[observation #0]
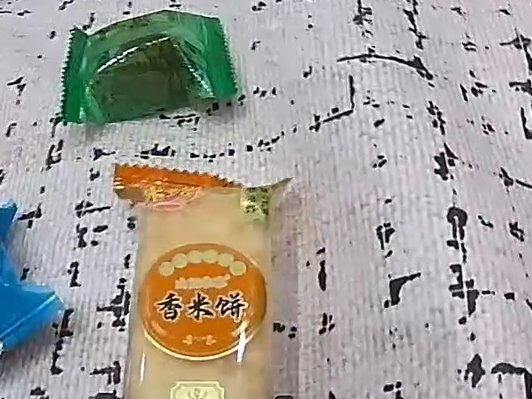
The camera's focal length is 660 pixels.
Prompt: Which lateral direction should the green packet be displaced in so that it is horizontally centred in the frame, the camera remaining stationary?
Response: Right.

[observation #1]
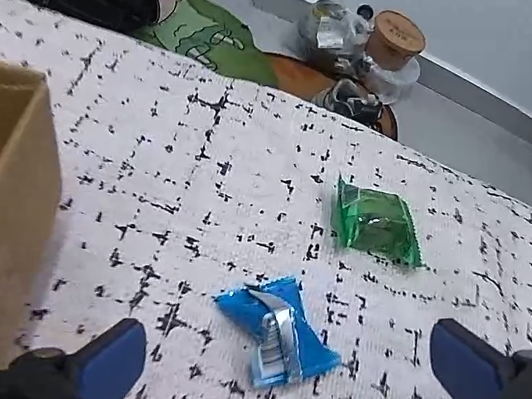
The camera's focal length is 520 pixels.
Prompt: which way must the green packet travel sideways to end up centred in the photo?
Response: Left.

